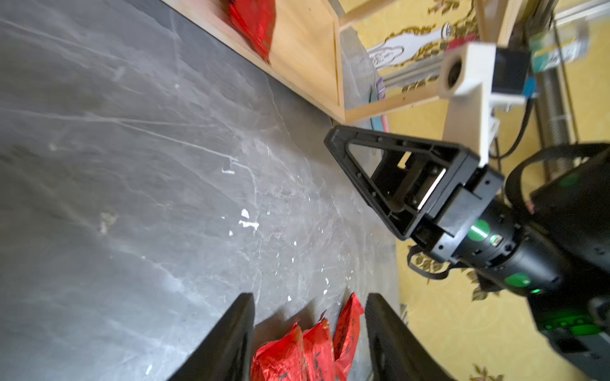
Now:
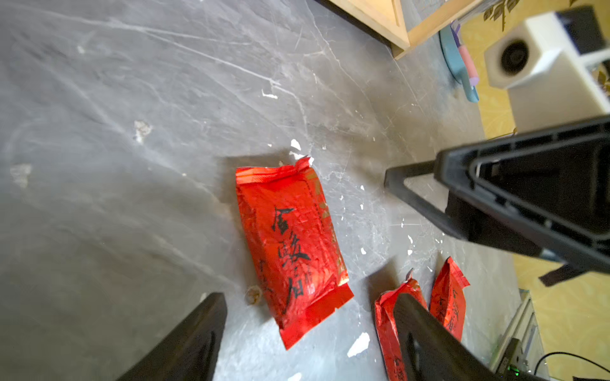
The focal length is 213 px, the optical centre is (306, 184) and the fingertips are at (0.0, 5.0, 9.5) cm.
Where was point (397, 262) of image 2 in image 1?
[315, 302]
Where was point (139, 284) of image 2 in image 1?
[89, 370]
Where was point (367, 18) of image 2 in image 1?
[315, 102]
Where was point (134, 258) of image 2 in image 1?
[86, 346]
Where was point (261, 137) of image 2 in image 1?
[216, 211]
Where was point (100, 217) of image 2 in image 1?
[56, 313]
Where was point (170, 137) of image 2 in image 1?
[134, 223]
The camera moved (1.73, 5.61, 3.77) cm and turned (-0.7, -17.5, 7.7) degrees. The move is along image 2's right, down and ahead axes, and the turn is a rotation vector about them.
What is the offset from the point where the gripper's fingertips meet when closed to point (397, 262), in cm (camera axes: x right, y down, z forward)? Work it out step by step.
Match in image 1: (315, 302)
Lens distortion: small, but non-square pixels can throw off triangulation
Depth by eye ≈ 22.3 cm
Right of the camera ≈ 9.6 cm
Down from the camera ≈ 7.6 cm
From the fingertips = (right, down, depth) − fingertips = (9.6, 7.6, 22.3) − (0.0, 5.0, 9.5) = (9.6, 2.6, 12.8) cm
Between the fingers? no
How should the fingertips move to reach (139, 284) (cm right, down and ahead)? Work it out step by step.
Match in image 1: (89, 370)
Lens distortion: small
Without the rotation = (89, 370) rotated by (0.7, 17.5, -7.7) degrees = (213, 348)
Shift in x = 213 − 139 = 74 px
Pixels from centre = 213 − 306 = -93 px
Depth = (focal length × move right − pixels from centre × move ahead) / shift = (213 × 1.73 − (-93) × 3.77) / 74 = (368.49 − (-350.61)) / 74 = 719.1 / 74 = 9.7 cm
Right of the camera ≈ -7.6 cm
Down from the camera ≈ 4.3 cm
From the fingertips = (right, down, depth) − fingertips = (-7.6, 4.3, 9.7) − (0.0, 5.0, 9.5) = (-7.6, -0.7, 0.2) cm
Between the fingers? no
